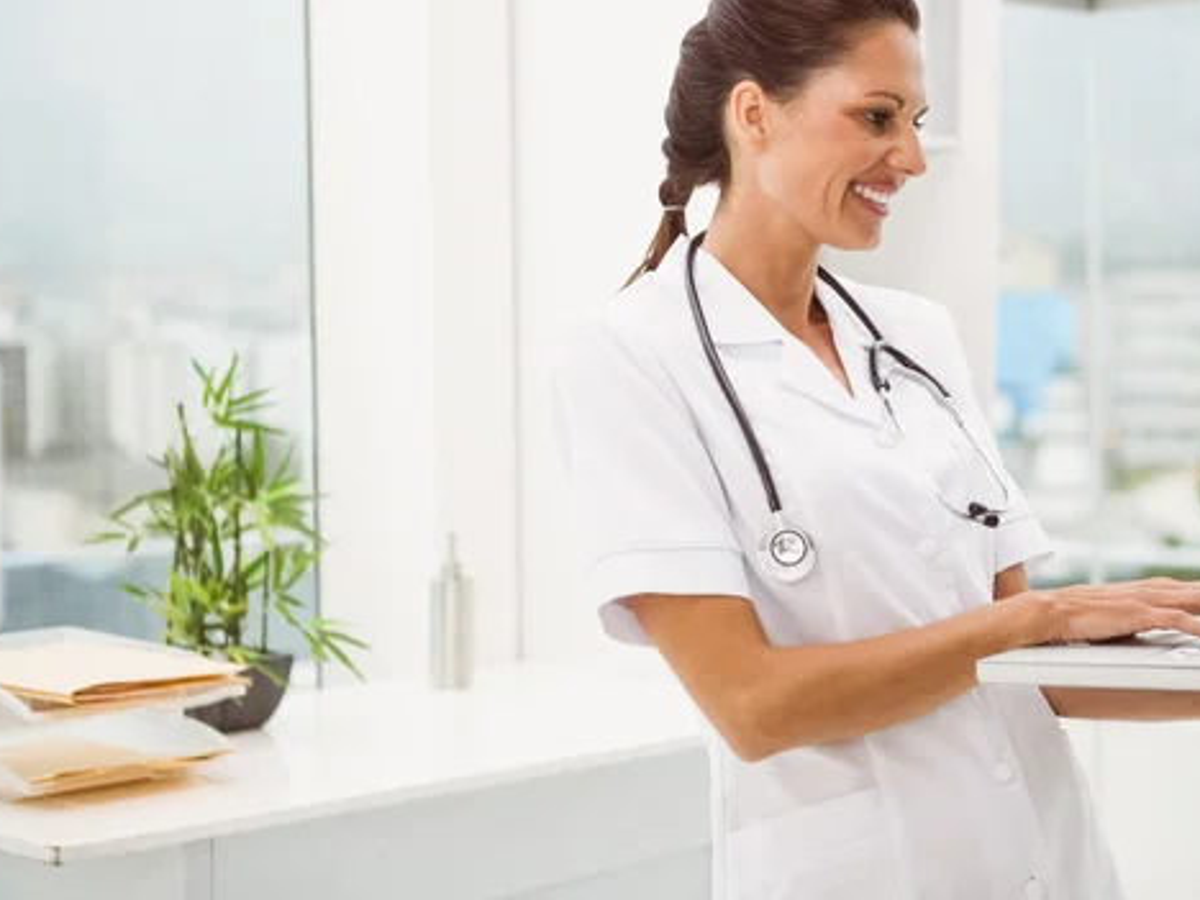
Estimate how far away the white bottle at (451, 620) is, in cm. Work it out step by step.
Endpoints: (451, 532), (451, 689)
True size ≈ 22.4 cm
Size in the image = 689 - 532 = 157 px
Focal length ≈ 2080 px
Depth = focal length × true size / size in the image = 2080 × 22.4 / 157 = 296.8 cm
